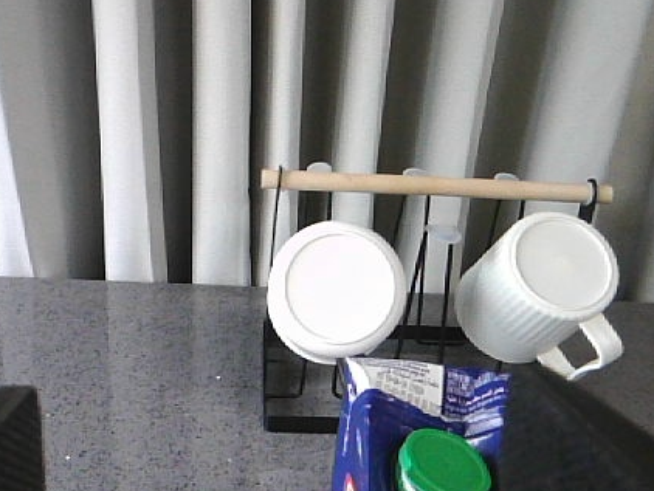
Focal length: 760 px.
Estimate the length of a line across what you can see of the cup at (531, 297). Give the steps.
Physical size ≈ 11.0 cm
Edges: (455, 302), (615, 292)
Size in the image = √((615 − 455)² + (302 − 292)²) = 160 px
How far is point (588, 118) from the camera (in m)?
0.64
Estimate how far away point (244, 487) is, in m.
0.50
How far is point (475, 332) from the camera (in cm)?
53.8
